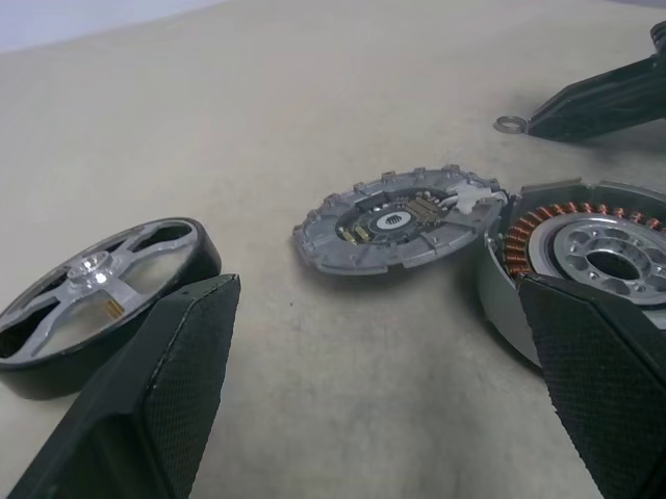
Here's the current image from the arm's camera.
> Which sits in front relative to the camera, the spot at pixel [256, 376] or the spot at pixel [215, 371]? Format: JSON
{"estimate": "spot at pixel [215, 371]"}
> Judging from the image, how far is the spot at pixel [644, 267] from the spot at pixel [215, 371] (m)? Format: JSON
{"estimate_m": 0.146}
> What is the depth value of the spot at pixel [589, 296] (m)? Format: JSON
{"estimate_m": 0.077}
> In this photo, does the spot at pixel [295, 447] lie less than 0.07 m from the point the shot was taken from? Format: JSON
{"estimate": false}
